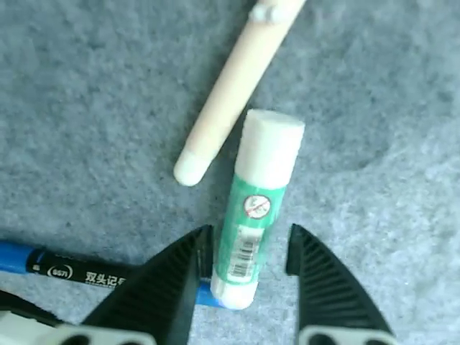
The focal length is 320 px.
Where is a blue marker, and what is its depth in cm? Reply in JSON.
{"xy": [43, 264], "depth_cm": 14.5}
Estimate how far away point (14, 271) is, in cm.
14.7
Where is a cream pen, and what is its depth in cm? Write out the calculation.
Pixel: (230, 93)
Edge pixels: (218, 77), (250, 96)
Apparent size = √((250 - 218)² + (96 - 77)²) = 37 px
Actual size ≈ 1.2 cm
Distance = focal length × actual size / apparent size = 320 × 1.2 / 37 = 10.4 cm
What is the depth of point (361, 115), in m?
0.11
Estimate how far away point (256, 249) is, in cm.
12.2
